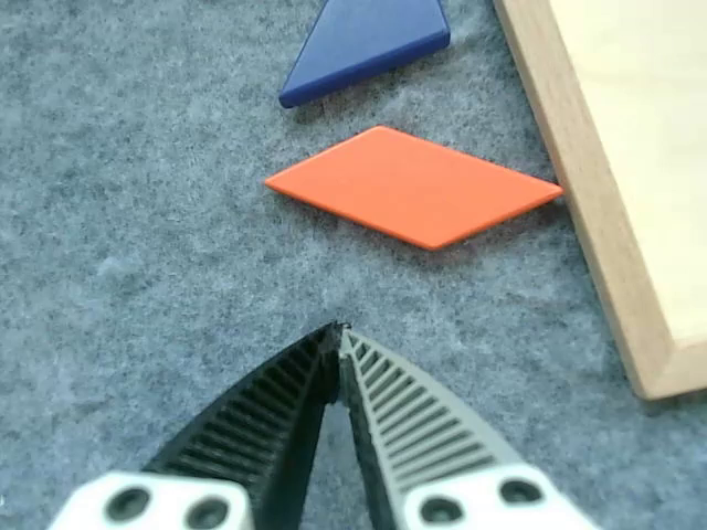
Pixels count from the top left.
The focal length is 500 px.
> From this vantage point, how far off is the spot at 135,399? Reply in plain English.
From where the picture was taken, the spot at 135,399 is about 5.6 inches away.
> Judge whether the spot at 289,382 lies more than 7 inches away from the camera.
No.
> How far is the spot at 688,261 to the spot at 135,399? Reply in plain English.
The direct distance between the spot at 688,261 and the spot at 135,399 works out to 5.9 inches.
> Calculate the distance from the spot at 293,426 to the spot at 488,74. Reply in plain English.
Measured in 3D, the distance from the spot at 293,426 to the spot at 488,74 is 3.9 inches.
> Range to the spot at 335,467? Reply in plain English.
Looking through the camera, the spot at 335,467 is about 5.2 inches away.
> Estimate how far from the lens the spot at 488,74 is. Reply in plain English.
From the viewpoint of this photo, the spot at 488,74 is 5.2 inches away.
